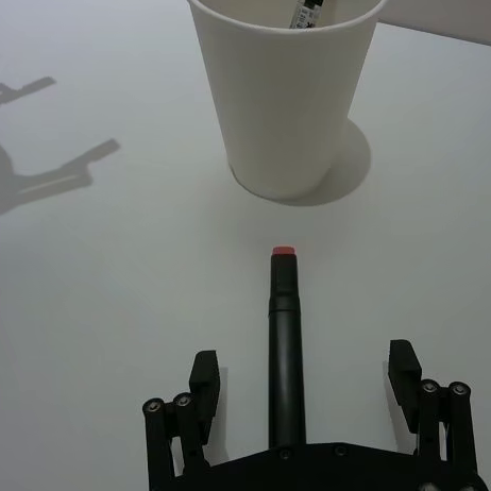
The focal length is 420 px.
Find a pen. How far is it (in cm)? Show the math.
Pixel: (286, 373)
Endpoints: (269, 346), (301, 346)
Apparent size = 301 - 269 = 32 px
Real size ~ 1.4 cm
Distance = focal length * real size / apparent size = 420 * 1.4 / 32 = 18.4 cm
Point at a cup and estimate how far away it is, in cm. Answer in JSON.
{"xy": [283, 82], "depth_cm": 17.6}
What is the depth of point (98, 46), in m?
0.325
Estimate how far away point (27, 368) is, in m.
0.187
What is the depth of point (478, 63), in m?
0.349
